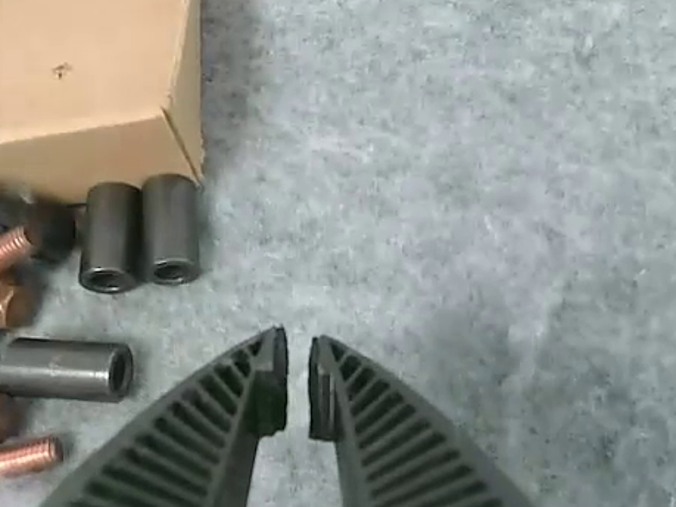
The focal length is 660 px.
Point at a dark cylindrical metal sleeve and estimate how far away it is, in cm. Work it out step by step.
Location: (39, 367)
Endpoints: (0, 365), (132, 373)
Size in pixels = √((132 - 0)² + (373 - 365)²) = 132 px
Physical size ≈ 3.9 cm
Distance from the camera = focal length × physical size / size in pixels = 660 × 3.9 / 132 = 19.5 cm
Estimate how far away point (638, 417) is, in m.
0.192
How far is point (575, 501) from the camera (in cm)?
18.2
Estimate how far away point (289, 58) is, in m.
0.281
